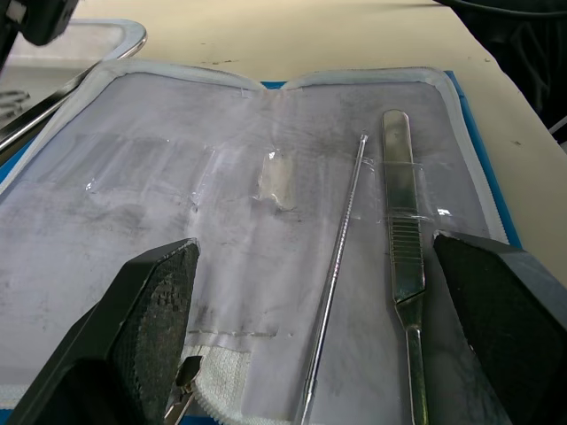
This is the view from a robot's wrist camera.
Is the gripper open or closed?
It is open.
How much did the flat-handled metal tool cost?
The photo doesn't show a price, so I can't tell what it cost.
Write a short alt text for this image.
A robot gripper hovers over an open pouch with clear plastic pockets holding slim metal tools.
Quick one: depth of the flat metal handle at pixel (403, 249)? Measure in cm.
10.2 cm.
